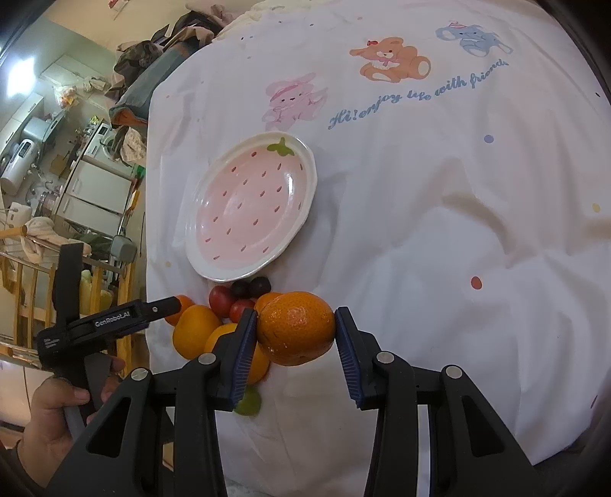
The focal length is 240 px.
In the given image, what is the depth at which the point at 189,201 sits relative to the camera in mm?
344

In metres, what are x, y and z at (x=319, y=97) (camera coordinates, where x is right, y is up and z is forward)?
(0.032, 0.217, 0.272)

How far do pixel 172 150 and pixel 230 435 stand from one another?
1.617ft

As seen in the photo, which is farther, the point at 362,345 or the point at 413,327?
the point at 413,327

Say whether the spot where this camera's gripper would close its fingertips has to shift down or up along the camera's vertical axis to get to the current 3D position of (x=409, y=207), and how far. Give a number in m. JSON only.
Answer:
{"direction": "up", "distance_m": 0.076}

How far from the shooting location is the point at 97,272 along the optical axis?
111.6cm

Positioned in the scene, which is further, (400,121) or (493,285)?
(400,121)

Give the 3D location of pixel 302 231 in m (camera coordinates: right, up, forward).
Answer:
(0.006, 0.022, 0.232)

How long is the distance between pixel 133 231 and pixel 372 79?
2.266 m

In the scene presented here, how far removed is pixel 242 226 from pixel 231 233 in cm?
1.8

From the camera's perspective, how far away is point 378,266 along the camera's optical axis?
0.593 ft

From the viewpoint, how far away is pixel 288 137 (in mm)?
258

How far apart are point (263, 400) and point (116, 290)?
2045mm

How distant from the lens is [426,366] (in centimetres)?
13.2

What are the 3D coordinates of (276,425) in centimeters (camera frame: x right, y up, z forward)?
(-1.8, -15.1, 16.8)

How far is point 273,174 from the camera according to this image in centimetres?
28.3

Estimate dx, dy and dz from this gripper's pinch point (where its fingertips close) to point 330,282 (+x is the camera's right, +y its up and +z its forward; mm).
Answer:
(28, 13, 69)

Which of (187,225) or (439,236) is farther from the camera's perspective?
(187,225)

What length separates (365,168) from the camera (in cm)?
20.7

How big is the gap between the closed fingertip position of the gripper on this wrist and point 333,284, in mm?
75

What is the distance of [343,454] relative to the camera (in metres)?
0.128

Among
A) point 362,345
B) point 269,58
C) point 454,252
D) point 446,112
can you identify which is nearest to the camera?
point 362,345

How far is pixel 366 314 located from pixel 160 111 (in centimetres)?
59.4

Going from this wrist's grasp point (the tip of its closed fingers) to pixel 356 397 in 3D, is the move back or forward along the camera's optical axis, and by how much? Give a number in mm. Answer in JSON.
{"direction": "back", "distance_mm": 63}

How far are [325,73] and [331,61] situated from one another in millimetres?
36

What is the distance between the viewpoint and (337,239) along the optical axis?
8.11 inches

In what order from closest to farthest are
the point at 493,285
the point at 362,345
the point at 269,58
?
the point at 362,345 < the point at 493,285 < the point at 269,58
